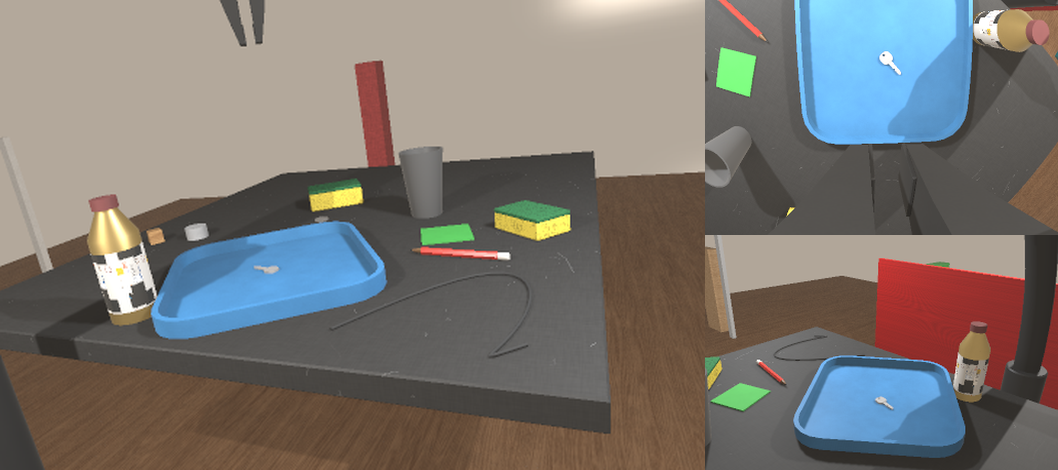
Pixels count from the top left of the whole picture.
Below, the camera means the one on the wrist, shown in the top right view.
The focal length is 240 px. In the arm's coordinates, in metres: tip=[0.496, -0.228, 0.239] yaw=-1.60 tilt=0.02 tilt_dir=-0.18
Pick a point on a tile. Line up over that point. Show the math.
Tile: at (736, 71)
Going straight down, the gripper lands at: (866, 61)
Offset right in the picture ≈ -0.227 m
Offset up in the picture ≈ -0.011 m
Picture right, in the arm's axes = (cos(yaw), sin(yaw)) = (cos(-1.60), sin(-1.60)) = (-0.029, -1.000)
Picture up, in the arm's axes = (-sin(yaw), cos(yaw)) = (1.000, -0.029)
Move = offset right × picture right + offset up × picture up = -0.227 × (-0.029, -1.000) + (-0.011) × (1.000, -0.029) = (-0.004, 0.227) m
Goal = tip + move = (0.496, -0.228) + (-0.004, 0.227) = (0.492, -0.001) m
Distance to move = √((-0.004)² + 0.227²) = 0.227 m
Lined up already (within 0.02 m)? 0.227 ≥ 0.02, so no
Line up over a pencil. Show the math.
Pencil: at (739, 16)
Going straight down, the gripper lands at: (866, 61)
Offset right in the picture ≈ -0.211 m
Offset up in the picture ≈ 0.083 m
Picture right, in the arm's axes = (cos(yaw), sin(yaw)) = (cos(-1.60), sin(-1.60)) = (-0.029, -1.000)
Picture up, in the arm's axes = (-sin(yaw), cos(yaw)) = (1.000, -0.029)
Move = offset right × picture right + offset up × picture up = -0.211 × (-0.029, -1.000) + 0.083 × (1.000, -0.029) = (0.089, 0.209) m
Goal = tip + move = (0.496, -0.228) + (0.089, 0.209) = (0.585, -0.019) m
Distance to move = √(0.089² + 0.209²) = 0.227 m
Lined up already (within 0.02 m)? 0.227 ≥ 0.02, so no
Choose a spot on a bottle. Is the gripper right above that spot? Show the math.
Bottle: at (1009, 30)
Going straight down, the gripper lands at: (866, 61)
Offset right in the picture ≈ 0.177 m
Offset up in the picture ≈ 0.061 m
Picture right, in the arm's axes = (cos(yaw), sin(yaw)) = (cos(-1.60), sin(-1.60)) = (-0.029, -1.000)
Picture up, in the arm's axes = (-sin(yaw), cos(yaw)) = (1.000, -0.029)
Move = offset right × picture right + offset up × picture up = 0.177 × (-0.029, -1.000) + 0.061 × (1.000, -0.029) = (0.056, -0.179) m
Goal = tip + move = (0.496, -0.228) + (0.056, -0.179) = (0.552, -0.407) m
Distance to move = √(0.056² + (-0.179)²) = 0.188 m
Lined up (within 0.02 m)? 0.188 ≥ 0.02, so no
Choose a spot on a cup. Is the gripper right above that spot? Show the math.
Cup: at (728, 150)
Going straight down, the gripper lands at: (866, 61)
Offset right in the picture ≈ -0.217 m
Offset up in the picture ≈ -0.120 m
Picture right, in the arm's axes = (cos(yaw), sin(yaw)) = (cos(-1.60), sin(-1.60)) = (-0.029, -1.000)
Picture up, in the arm's axes = (-sin(yaw), cos(yaw)) = (1.000, -0.029)
Move = offset right × picture right + offset up × picture up = -0.217 × (-0.029, -1.000) + (-0.120) × (1.000, -0.029) = (-0.114, 0.220) m
Goal = tip + move = (0.496, -0.228) + (-0.114, 0.220) = (0.382, -0.008) m
Distance to move = √((-0.114)² + 0.220²) = 0.248 m
Lined up (within 0.02 m)? 0.248 ≥ 0.02, so no
